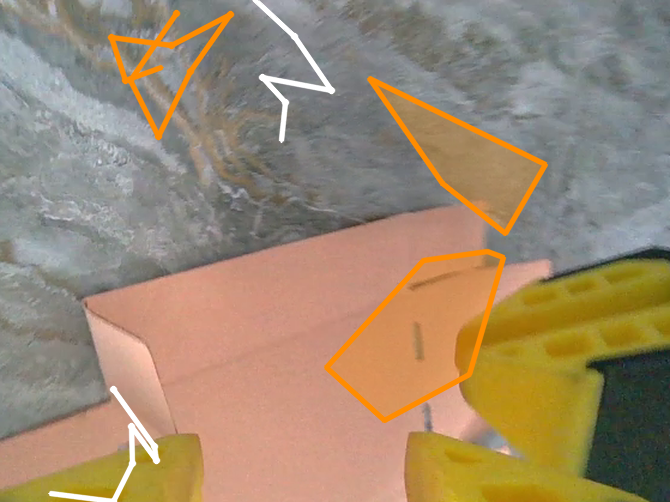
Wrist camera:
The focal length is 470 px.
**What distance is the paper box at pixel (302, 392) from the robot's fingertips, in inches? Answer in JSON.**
{"answer_in": 4.5}

